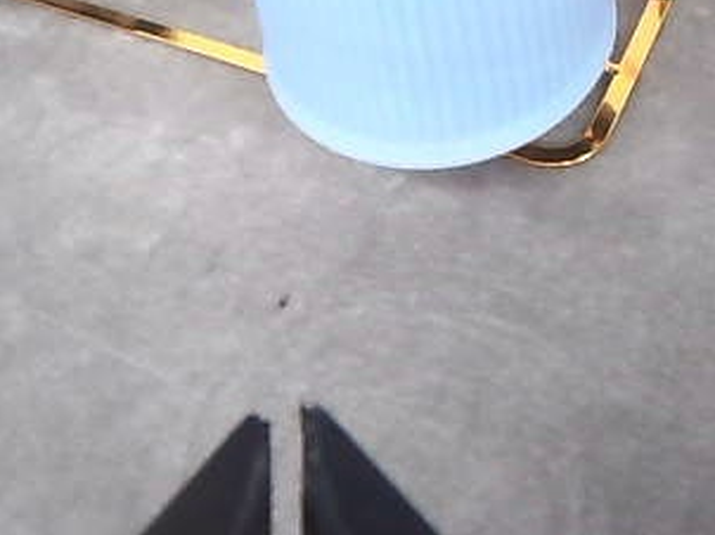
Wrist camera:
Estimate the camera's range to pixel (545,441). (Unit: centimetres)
24.6 cm from the camera.
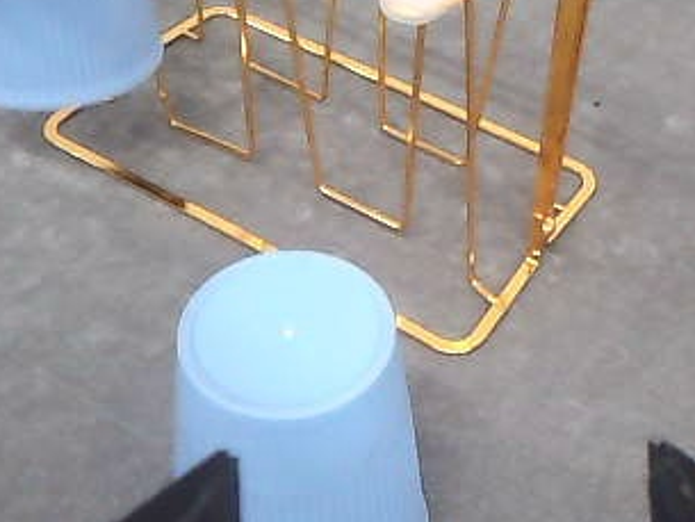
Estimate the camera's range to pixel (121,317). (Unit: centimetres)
41.2 cm from the camera.
